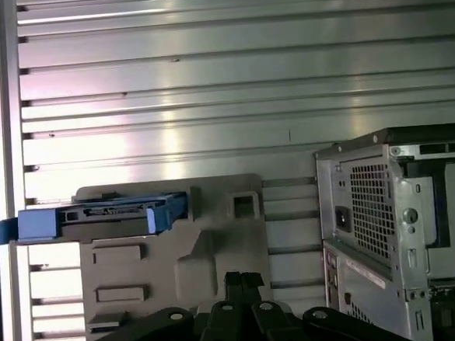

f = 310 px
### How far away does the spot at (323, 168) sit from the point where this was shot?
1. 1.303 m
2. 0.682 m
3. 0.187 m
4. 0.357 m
4. 0.357 m

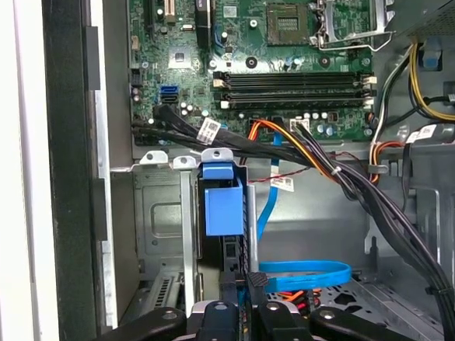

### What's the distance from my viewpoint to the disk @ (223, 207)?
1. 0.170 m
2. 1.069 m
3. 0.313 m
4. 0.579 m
1. 0.170 m

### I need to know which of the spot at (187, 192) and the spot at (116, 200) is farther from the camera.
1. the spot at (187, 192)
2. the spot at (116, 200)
2. the spot at (116, 200)

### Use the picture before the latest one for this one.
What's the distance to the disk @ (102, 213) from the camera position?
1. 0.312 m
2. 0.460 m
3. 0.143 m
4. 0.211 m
4. 0.211 m

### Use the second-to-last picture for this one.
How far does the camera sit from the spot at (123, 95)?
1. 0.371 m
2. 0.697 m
1. 0.371 m

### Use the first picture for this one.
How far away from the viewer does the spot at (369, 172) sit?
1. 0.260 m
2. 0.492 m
1. 0.260 m

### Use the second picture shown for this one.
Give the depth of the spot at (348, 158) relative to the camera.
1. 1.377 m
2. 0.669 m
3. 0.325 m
3. 0.325 m

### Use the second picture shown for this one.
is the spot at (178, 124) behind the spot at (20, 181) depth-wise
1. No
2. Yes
1. No

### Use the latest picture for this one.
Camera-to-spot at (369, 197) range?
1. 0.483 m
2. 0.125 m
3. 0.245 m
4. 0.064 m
3. 0.245 m

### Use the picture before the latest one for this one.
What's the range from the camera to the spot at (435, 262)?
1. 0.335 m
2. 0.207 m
2. 0.207 m

